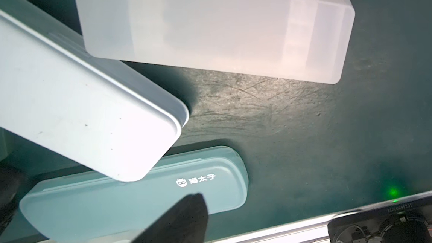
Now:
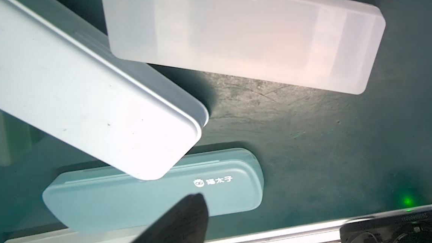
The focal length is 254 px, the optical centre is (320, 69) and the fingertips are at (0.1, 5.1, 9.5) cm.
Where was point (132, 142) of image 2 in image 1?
[111, 142]
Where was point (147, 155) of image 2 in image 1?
[128, 156]
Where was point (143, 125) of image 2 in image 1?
[121, 124]
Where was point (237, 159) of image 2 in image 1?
[219, 157]
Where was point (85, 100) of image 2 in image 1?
[61, 101]
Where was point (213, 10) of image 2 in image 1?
[187, 6]
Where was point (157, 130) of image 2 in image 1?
[137, 129]
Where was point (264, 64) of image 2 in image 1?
[240, 58]
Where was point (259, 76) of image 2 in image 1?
[236, 70]
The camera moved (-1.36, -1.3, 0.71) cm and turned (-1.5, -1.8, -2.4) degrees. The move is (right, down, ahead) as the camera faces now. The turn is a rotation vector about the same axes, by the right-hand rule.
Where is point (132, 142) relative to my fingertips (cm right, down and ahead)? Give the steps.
Match in image 1: (111, 142)
Lens distortion: small
With the camera's turn undone = (111, 142) rotated by (1.5, 1.8, 2.4) degrees = (123, 125)
Shift in y = 125 - 142 = -17 px
Pixels from centre = 125 - 69 = 56 px
Depth = (focal length * move down - pixels from centre * move ahead) / shift = (254 * (-1.3) - 56 * 0.71) / (-17) = (-330.2 - 39.76) / (-17) = -369.96 / (-17) = 21.8 cm
Right of the camera ~ -16.2 cm
Down from the camera ~ 5.8 cm
From the fingertips = (right, down, depth) - fingertips = (-16.2, 5.8, 21.8) - (0.1, 5.1, 9.5) = (-16.3, 0.7, 12.3) cm
Is that point where the fingertips would close? no
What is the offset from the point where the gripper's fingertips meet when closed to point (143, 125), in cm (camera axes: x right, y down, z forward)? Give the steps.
Match in image 1: (121, 124)
Lens distortion: small
With the camera's turn undone = (121, 124) rotated by (1.5, 1.8, 2.4) degrees = (133, 108)
Shift in y = 108 - 125 = -17 px
Pixels from centre = 108 - 69 = 39 px
Depth = (focal length * move down - pixels from centre * move ahead) / shift = (254 * (-1.3) - 39 * 0.71) / (-17) = (-330.2 - 27.69) / (-17) = -357.89 / (-17) = 21.1 cm
Right of the camera ~ -14.8 cm
Down from the camera ~ 4.3 cm
From the fingertips = (right, down, depth) - fingertips = (-14.8, 4.3, 21.1) - (0.1, 5.1, 9.5) = (-14.9, -0.8, 11.6) cm
Is that point where the fingertips would close? no
